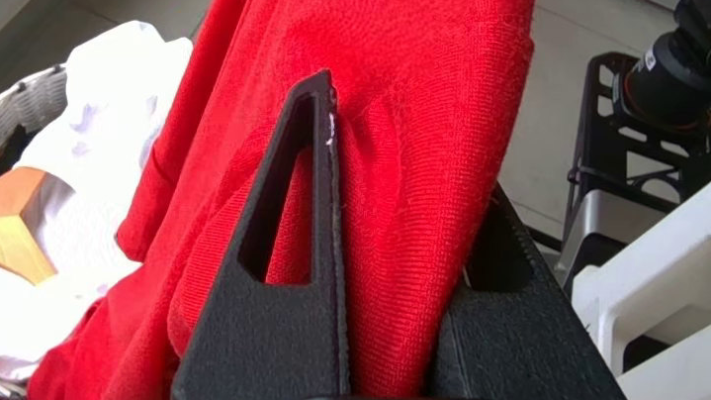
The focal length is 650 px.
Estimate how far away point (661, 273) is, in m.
0.459
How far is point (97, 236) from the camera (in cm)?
61.5
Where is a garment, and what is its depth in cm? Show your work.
Pixel: (125, 67)
Endpoints: (20, 379), (143, 23)
Size in the image = √((143 - 20)² + (379 - 23)²) = 377 px
True size ≈ 38.6 cm
Distance = focal length · true size / size in the image = 650 · 38.6 / 377 = 66.6 cm
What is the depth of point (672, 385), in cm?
39.0
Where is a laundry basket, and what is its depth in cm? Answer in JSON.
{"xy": [28, 104], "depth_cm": 70.1}
